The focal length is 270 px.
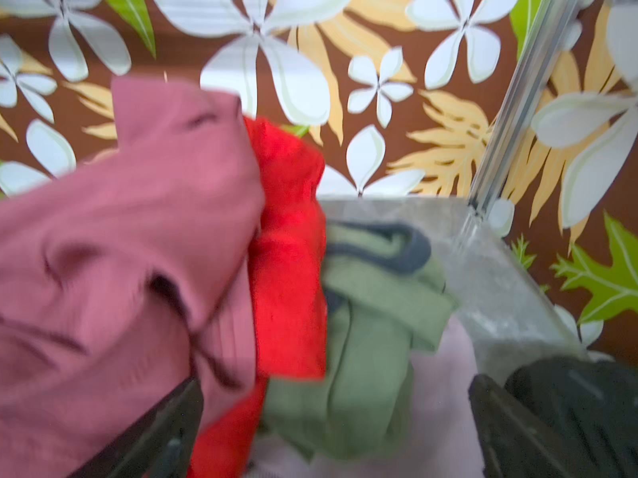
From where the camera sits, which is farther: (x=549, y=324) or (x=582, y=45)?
(x=582, y=45)

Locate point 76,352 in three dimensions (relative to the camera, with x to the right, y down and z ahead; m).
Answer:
(-0.081, 0.036, 0.095)

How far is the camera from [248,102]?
405 mm

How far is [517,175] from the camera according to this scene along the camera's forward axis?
1.358 feet

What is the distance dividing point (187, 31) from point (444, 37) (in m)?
0.34

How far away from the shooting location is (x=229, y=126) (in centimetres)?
15.2

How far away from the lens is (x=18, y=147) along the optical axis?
45.1 centimetres

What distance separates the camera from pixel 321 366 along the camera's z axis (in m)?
0.12

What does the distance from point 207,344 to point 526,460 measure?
116 millimetres

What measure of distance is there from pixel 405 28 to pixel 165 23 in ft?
1.01

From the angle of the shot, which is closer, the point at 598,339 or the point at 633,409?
the point at 633,409

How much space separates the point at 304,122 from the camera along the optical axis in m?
0.42

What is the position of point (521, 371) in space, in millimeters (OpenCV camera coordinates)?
(151, 92, 191)

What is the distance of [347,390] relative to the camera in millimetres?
127

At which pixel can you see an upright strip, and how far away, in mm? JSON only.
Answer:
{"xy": [520, 108], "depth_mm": 376}

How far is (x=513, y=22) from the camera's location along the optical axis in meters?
0.34

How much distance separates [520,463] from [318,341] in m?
0.08

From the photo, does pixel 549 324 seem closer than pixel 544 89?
Yes
